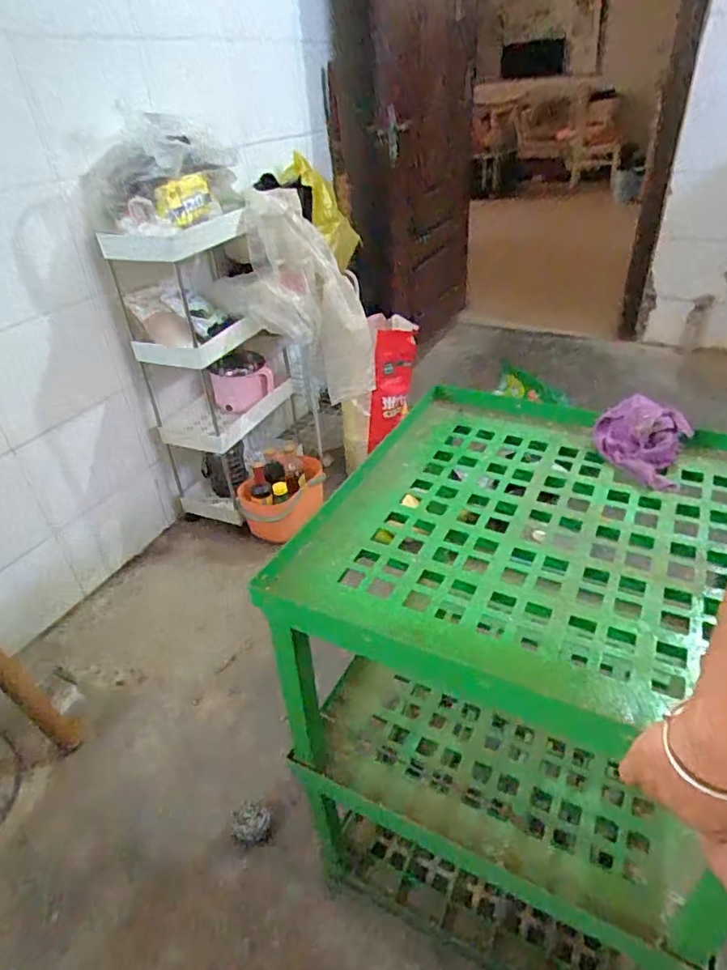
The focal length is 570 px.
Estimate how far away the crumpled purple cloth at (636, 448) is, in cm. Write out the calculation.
Edge pixels: (597, 420), (678, 456)
True size ~ 11.6 cm
Size in pixels = sqrt((678 - 597)**2 + (456 - 420)**2) = 89 px
Depth = focal length * true size / size in pixels = 570 * 11.6 / 89 = 74.3 cm
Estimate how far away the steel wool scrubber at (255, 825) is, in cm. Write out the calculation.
Edge pixels: (251, 803), (251, 848)
True size ~ 8.3 cm
Size in pixels = 848 - 803 = 45 px
Depth = focal length * true size / size in pixels = 570 * 8.3 / 45 = 105.1 cm
